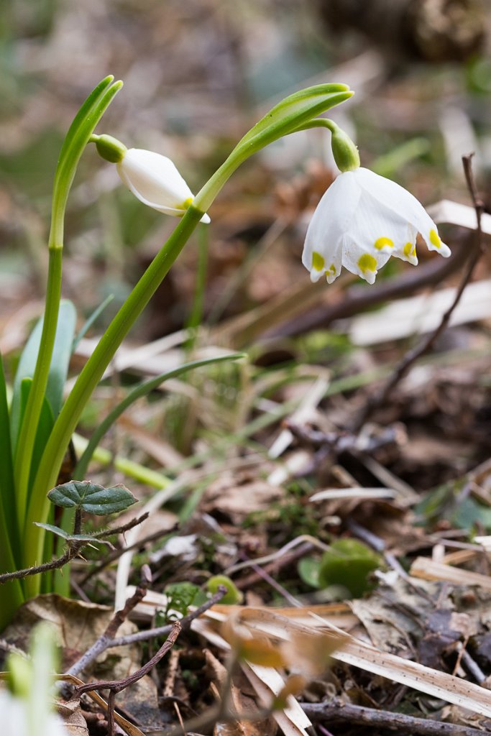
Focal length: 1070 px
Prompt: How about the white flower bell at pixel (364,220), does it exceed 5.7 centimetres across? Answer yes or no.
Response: no

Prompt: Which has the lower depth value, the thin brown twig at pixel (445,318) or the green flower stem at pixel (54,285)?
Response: the green flower stem

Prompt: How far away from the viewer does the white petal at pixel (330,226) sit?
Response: 19.1 centimetres

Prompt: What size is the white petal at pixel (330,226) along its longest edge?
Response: 2.1 centimetres

